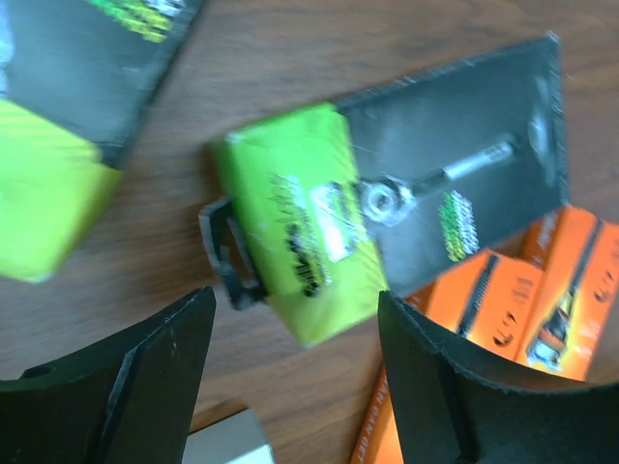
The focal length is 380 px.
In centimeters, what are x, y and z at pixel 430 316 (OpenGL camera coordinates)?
(7.2, -5.1, -23.7)

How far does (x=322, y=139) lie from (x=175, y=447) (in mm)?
118

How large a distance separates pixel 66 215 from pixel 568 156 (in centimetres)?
34.0

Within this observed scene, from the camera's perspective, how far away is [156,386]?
93mm

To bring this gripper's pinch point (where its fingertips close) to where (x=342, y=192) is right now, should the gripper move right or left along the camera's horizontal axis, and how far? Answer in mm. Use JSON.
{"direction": "right", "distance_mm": 20}

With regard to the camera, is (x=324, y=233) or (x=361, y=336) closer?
(x=324, y=233)

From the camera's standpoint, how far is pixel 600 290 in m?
0.312

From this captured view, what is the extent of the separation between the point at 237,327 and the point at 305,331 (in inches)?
2.29

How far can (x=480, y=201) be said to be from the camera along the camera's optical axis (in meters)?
0.194

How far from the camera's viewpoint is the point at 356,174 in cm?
16.3

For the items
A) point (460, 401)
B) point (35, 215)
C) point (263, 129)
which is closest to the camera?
point (460, 401)

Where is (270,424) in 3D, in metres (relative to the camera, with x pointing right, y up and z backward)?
(-0.028, -0.116, -0.230)

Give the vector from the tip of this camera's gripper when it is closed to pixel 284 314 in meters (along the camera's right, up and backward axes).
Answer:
(-0.005, -0.011, -0.018)

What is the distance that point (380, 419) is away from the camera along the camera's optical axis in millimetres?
244

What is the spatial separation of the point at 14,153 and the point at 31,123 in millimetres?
10

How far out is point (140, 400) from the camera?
0.085 metres

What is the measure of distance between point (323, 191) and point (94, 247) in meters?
0.109

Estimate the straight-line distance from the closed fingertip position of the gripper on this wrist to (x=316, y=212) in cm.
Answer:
3.7

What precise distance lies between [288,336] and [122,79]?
158 mm

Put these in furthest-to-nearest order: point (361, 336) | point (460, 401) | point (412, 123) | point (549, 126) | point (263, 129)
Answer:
1. point (361, 336)
2. point (549, 126)
3. point (412, 123)
4. point (263, 129)
5. point (460, 401)

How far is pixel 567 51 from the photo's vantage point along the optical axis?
0.277 m

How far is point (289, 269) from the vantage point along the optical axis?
0.521 ft

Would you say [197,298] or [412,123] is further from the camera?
[412,123]

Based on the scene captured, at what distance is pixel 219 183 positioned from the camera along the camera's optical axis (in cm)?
19.0

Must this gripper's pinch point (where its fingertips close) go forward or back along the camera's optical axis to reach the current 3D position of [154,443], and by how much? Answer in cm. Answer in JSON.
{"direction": "back", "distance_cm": 5.6}

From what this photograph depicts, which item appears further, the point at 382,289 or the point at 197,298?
the point at 382,289

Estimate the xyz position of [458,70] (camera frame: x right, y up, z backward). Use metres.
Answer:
(0.067, 0.077, -0.174)
